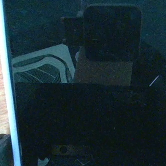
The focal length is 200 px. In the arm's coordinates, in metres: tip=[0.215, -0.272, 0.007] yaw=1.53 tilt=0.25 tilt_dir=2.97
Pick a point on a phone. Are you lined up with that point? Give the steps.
Phone: at (98, 83)
Spot straight below the gripper: (95, 145)
Error right in the image ≈ 0.001 m
Error up in the image ≈ 0.033 m
Image right, in the arm's axes = (cos(yaw), sin(yaw)) = (cos(1.53), sin(1.53)) = (0.041, 0.999)
Image up, in the arm's axes = (-sin(yaw), cos(yaw)) = (-0.999, 0.041)
Move = error right × image right + error up × image up = 0.001 × (0.041, 0.999) + 0.033 × (-0.999, 0.041) = (-0.033, 0.002) m
Target = tip + move = (0.215, -0.272) + (-0.033, 0.002) = (0.182, -0.270) m
Distance to move = √((-0.033)² + 0.002²) = 0.033 m
Lined up (within 0.02 m)? 0.033 ≥ 0.02, so no
